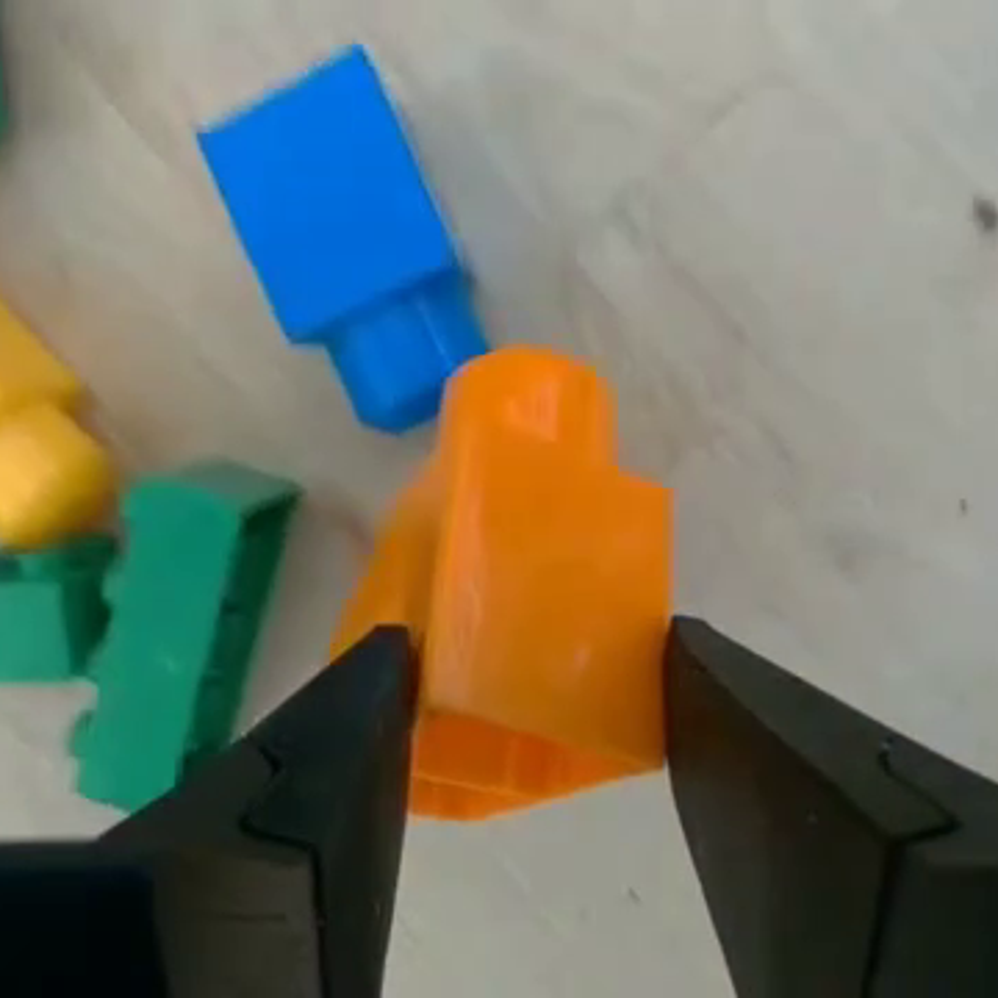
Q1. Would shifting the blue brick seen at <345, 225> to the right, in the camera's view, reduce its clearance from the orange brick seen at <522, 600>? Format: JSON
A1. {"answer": "yes"}

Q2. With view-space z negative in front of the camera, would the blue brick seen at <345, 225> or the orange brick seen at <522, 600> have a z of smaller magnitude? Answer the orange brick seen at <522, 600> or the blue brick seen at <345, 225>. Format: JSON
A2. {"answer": "the orange brick"}

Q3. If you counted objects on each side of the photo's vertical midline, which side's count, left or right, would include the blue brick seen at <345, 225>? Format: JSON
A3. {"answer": "left"}

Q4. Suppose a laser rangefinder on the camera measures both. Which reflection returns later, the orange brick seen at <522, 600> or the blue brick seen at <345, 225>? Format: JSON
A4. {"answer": "the blue brick"}

